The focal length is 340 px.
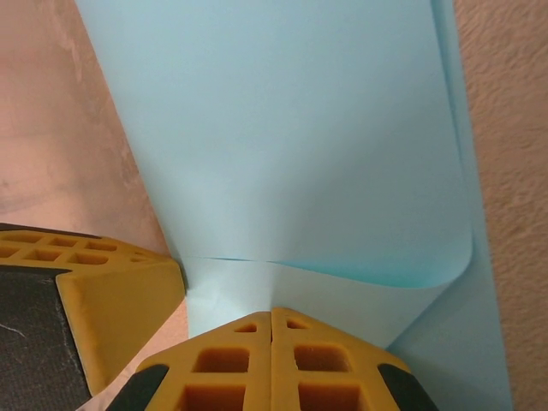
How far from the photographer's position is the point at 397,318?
67 mm

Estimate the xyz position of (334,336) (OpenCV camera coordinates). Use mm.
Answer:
(14, 30, 75)

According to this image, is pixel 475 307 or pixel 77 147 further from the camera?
pixel 77 147

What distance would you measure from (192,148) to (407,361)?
0.074m

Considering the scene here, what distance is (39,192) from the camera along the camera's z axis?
0.220 m

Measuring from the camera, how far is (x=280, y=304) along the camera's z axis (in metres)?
0.090

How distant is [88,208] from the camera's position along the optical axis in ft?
0.548

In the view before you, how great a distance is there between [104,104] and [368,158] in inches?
4.07

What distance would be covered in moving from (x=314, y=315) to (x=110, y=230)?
11.4 centimetres

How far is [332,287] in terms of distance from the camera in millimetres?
76

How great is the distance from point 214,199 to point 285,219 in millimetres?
26

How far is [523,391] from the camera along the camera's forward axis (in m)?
0.056

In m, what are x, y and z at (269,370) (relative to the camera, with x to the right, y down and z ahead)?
(-0.001, 0.031, 0.062)

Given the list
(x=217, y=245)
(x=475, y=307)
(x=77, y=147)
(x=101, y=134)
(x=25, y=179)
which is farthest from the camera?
(x=25, y=179)

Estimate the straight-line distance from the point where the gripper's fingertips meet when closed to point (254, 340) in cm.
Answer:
2.2

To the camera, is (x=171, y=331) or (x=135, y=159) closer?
(x=135, y=159)

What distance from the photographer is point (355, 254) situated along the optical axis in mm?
69

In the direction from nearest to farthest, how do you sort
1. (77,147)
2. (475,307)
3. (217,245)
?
(475,307) < (217,245) < (77,147)

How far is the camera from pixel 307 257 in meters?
0.078

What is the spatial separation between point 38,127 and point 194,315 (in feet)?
0.458

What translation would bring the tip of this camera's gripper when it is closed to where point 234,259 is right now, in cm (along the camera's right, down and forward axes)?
(-1.2, -1.8, 0.4)

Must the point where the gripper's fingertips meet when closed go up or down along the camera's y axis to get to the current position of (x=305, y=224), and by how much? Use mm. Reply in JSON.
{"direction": "up", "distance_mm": 29}

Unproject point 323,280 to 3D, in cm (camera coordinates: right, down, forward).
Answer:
(1.2, 1.8, 7.7)

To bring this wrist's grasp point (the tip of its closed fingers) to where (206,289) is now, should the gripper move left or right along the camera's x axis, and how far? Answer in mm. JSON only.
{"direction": "left", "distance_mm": 23}

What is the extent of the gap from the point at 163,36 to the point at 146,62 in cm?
1.2

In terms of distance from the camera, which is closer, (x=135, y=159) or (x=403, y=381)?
(x=403, y=381)

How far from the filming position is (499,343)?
5.6 cm
